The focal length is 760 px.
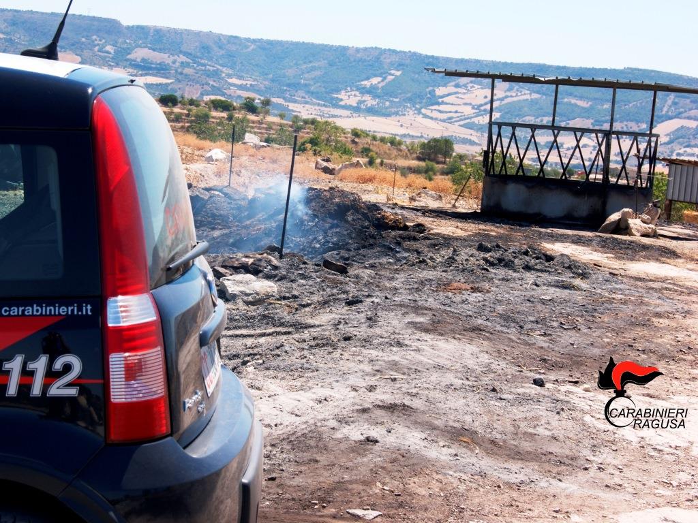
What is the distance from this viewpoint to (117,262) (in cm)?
241

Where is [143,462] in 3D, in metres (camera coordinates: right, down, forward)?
(-0.66, 0.65, 2.43)

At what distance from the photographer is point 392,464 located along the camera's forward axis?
15.3 ft

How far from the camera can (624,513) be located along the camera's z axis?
14.2 ft

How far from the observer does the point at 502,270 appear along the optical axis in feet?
40.3

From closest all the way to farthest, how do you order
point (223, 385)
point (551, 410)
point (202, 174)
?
point (223, 385), point (551, 410), point (202, 174)

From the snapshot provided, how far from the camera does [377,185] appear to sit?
3148 cm

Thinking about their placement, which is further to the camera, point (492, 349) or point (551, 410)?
point (492, 349)

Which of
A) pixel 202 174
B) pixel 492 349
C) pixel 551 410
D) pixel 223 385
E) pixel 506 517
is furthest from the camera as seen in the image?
pixel 202 174

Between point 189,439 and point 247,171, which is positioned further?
point 247,171

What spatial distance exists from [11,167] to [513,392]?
4.60m

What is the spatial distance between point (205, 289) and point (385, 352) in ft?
13.2

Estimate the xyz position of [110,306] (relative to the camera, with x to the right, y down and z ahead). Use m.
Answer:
(-0.75, 0.14, 2.38)

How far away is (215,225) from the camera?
15.6 m

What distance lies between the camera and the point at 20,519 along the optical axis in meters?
2.38

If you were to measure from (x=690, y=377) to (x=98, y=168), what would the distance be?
21.1 feet

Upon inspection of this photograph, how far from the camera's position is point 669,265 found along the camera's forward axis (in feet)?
53.1

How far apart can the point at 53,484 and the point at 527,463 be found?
339cm

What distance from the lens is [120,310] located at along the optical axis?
7.84 feet

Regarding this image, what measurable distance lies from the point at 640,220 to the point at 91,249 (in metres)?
22.1

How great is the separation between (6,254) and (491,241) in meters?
16.2

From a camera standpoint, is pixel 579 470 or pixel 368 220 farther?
pixel 368 220

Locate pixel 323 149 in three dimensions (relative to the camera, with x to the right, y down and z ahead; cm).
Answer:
(-164, -722, 4859)
